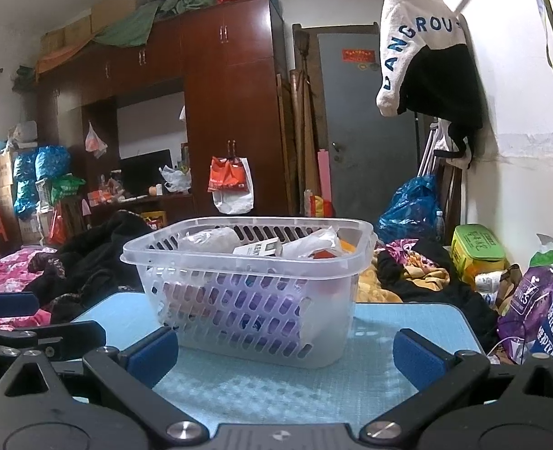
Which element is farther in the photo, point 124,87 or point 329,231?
point 124,87

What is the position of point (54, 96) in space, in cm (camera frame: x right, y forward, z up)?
(-231.0, 277.8, 137.5)

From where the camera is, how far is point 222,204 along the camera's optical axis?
2.627m

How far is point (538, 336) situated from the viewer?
557 mm

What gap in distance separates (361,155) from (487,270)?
1830mm

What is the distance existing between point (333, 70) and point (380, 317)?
2.603m

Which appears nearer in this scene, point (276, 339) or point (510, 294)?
point (276, 339)

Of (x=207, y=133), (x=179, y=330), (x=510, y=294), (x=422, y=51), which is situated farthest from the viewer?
(x=207, y=133)

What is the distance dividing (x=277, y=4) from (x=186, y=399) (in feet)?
10.491

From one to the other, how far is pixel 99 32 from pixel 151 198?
1752mm

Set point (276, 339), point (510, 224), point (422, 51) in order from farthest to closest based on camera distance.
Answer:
point (422, 51) → point (510, 224) → point (276, 339)

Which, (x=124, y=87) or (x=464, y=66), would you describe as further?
(x=124, y=87)

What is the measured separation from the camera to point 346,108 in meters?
2.640

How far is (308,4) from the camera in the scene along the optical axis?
2692mm

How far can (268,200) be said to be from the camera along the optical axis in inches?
102.55

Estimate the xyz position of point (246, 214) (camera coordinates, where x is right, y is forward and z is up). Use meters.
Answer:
(-0.237, 2.635, 0.083)

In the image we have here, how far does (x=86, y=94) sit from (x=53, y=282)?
92.58 inches

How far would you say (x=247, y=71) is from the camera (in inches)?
95.47

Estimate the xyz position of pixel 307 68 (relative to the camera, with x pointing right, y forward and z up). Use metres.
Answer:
(0.268, 2.784, 1.400)

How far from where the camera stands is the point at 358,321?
423 millimetres

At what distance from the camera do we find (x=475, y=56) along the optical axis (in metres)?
1.140

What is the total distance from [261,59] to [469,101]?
169.6 cm

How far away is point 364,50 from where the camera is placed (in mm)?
2511
